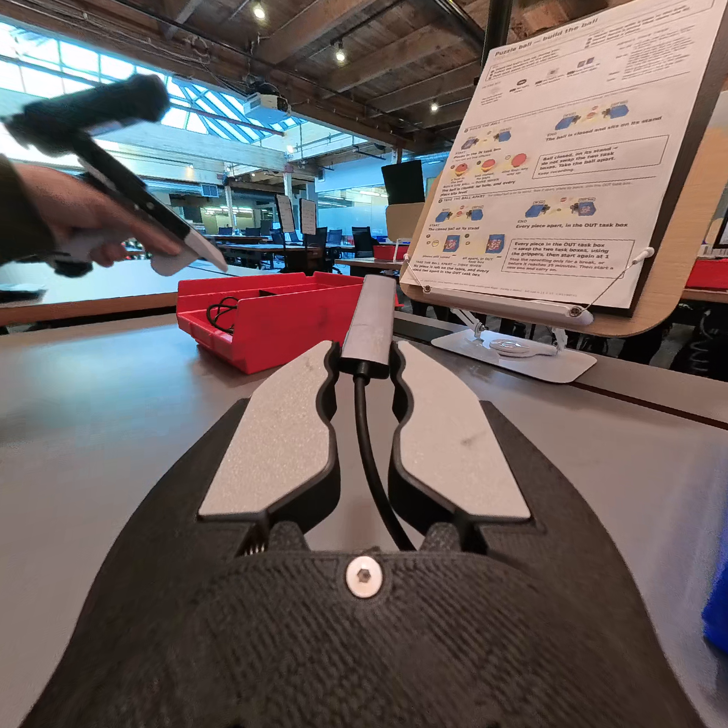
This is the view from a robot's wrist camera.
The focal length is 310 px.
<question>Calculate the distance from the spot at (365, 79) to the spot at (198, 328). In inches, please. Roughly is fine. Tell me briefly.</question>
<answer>Around 246 inches, point to point.</answer>
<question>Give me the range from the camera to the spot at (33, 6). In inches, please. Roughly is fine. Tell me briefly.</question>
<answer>Approximately 128 inches.</answer>
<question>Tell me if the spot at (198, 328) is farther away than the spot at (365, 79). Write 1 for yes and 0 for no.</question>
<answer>0</answer>
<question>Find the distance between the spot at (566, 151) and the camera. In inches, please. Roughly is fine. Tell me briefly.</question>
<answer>15 inches.</answer>
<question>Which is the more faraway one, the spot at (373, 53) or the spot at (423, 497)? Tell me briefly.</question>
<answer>The spot at (373, 53).</answer>
